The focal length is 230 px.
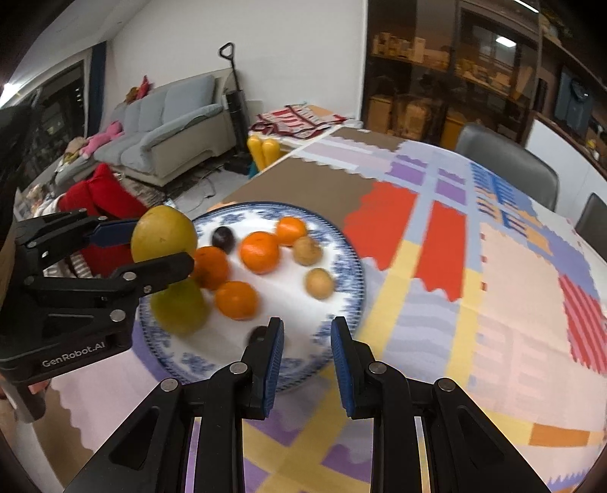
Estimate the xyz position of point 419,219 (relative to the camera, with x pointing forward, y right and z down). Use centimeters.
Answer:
(28.3, 14.8, -5.6)

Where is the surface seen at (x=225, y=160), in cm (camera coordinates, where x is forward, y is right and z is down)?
(191.4, -75.0, -93.0)

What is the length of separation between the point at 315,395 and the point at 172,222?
0.496ft

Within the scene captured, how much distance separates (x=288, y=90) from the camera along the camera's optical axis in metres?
1.36

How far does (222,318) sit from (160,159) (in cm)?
163.9

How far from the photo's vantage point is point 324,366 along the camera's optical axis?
0.15 metres

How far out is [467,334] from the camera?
0.580 feet

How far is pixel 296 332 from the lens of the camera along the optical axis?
6.99 inches

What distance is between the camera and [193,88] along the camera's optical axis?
1.44 meters

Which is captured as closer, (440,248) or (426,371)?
(426,371)

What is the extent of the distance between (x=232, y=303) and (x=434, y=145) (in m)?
1.21

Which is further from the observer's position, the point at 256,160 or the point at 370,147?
the point at 256,160

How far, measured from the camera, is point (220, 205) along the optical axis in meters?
0.29

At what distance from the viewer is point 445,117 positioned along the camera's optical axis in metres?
0.80

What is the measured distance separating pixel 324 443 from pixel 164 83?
3.22 metres

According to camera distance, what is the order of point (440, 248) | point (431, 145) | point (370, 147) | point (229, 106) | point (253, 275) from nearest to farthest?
point (253, 275), point (440, 248), point (370, 147), point (431, 145), point (229, 106)

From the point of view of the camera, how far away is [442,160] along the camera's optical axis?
42.9 centimetres

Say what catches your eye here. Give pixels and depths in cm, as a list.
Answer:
- patchwork cloth (474, 266): 23.1 cm
- plate (349, 266): 21.6 cm
